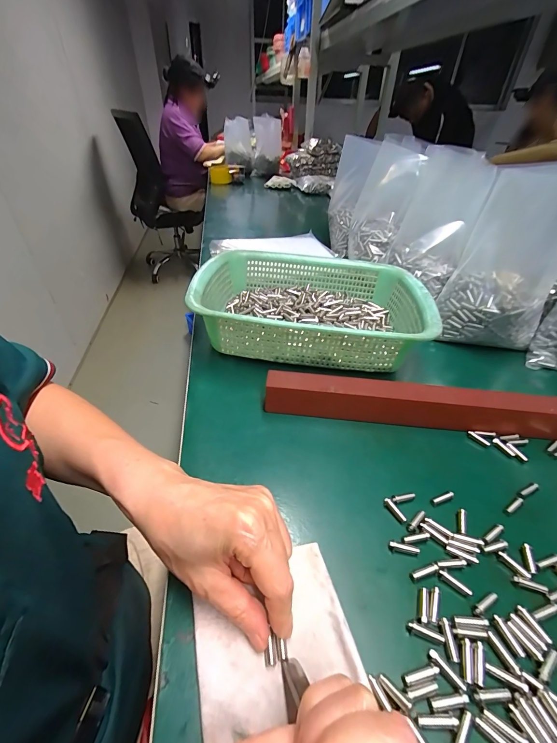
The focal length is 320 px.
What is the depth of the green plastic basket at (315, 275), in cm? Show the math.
Edges: (185, 298), (442, 324)
Real span ~ 35.7 cm
Span in the image = sqrt((442 - 185)**2 + (324 - 298)**2) = 258 px
Depth = focal length * real span / span in the image = 320 * 35.7 / 258 = 44.3 cm
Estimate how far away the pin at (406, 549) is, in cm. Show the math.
Edges: (388, 545), (419, 552)
Real span ~ 2.4 cm
Span in the image = sqrt((419 - 388)**2 + (552 - 545)**2) = 32 px
Depth = focal length * real span / span in the image = 320 * 2.4 / 32 = 24.0 cm
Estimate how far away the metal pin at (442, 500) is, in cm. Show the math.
Edges: (431, 504), (454, 494)
Real span ~ 2.1 cm
Span in the image = sqrt((454 - 431)**2 + (504 - 494)**2) = 25 px
Depth = focal length * real span / span in the image = 320 * 2.1 / 25 = 26.9 cm
